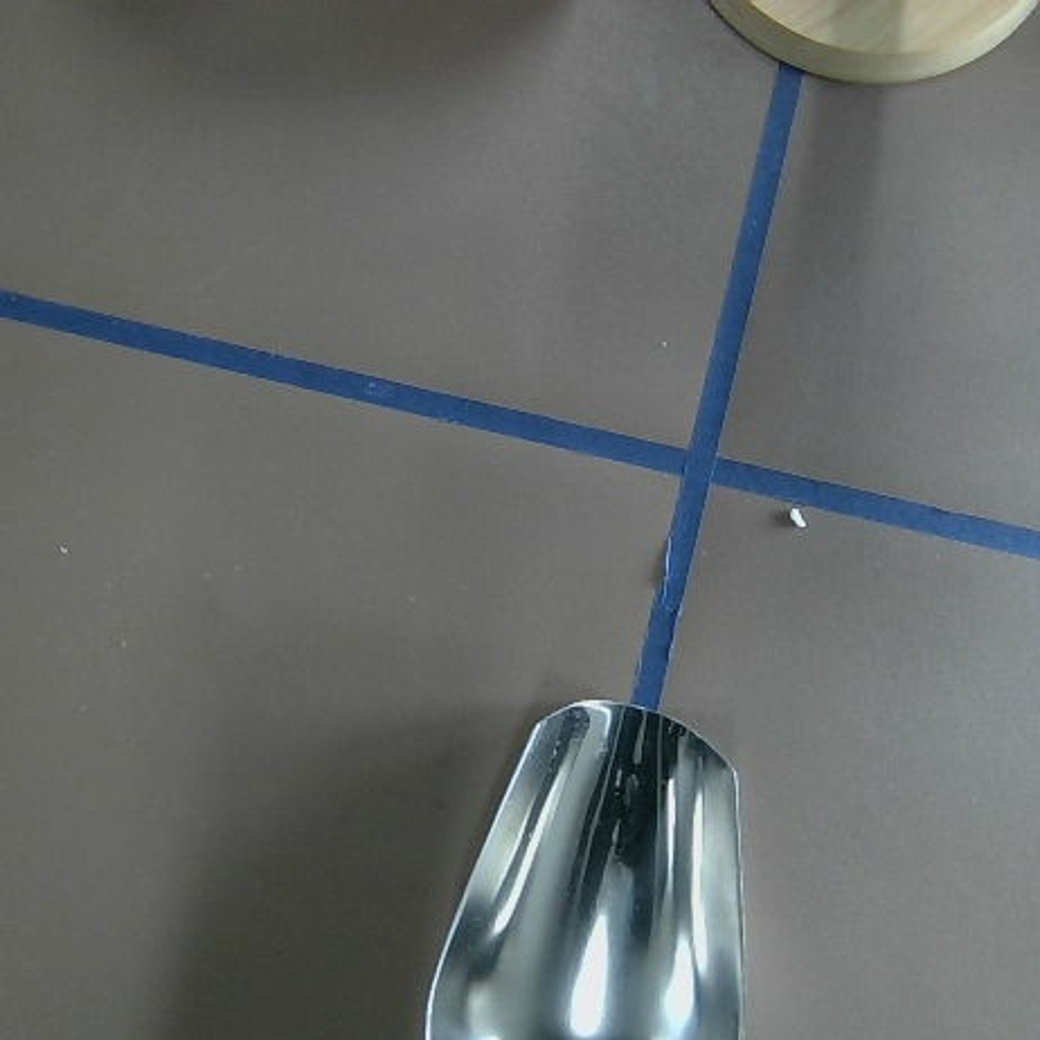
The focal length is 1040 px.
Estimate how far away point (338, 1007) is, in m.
0.355
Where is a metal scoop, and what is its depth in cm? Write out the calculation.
Pixel: (597, 924)
Edge pixels: (464, 890), (741, 890)
Apparent size = 741 - 464 = 277 px
True size ≈ 9.2 cm
Depth = focal length · true size / apparent size = 1040 · 9.2 / 277 = 34.5 cm
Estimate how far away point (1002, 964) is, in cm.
35.8
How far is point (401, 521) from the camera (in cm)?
37.4
